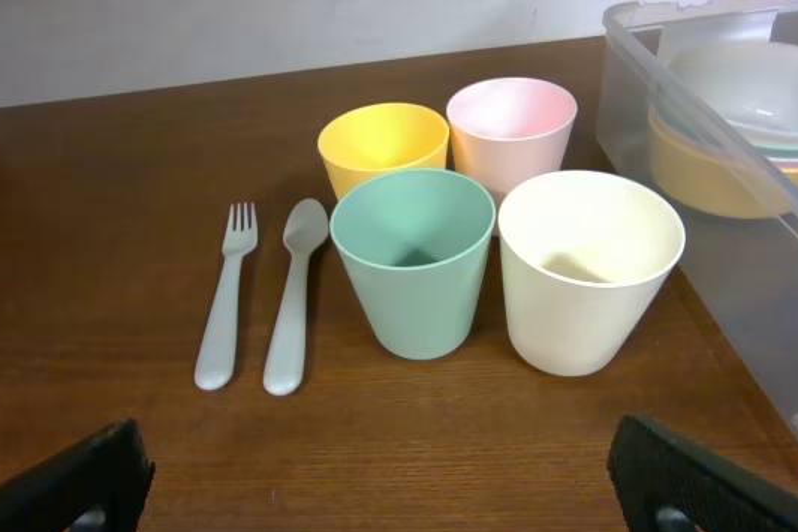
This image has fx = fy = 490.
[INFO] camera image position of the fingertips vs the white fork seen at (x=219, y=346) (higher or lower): lower
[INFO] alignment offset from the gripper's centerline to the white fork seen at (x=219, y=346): 9.9 cm left, 9.6 cm down
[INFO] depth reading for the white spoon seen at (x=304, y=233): 35.3 cm
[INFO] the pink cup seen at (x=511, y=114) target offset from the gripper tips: 8.4 cm right, 2.4 cm up, 26.6 cm forward
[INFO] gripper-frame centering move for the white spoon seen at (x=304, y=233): 5.8 cm left, 5.8 cm down
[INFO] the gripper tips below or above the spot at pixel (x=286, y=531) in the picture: above
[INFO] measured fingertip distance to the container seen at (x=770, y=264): 20.9 cm
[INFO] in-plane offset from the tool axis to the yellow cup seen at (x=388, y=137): 0.2 cm right, 1.1 cm up
